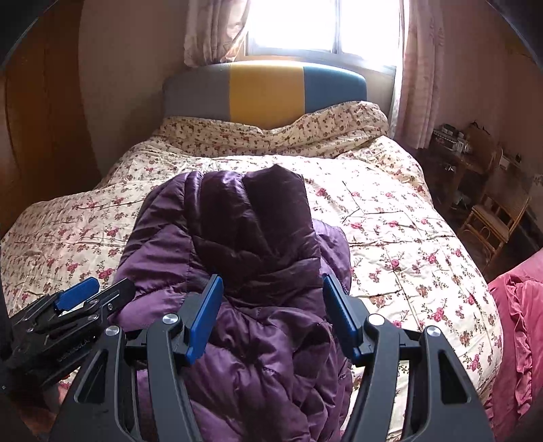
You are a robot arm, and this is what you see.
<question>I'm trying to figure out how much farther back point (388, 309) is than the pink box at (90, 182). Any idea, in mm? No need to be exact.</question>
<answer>No pink box visible</answer>
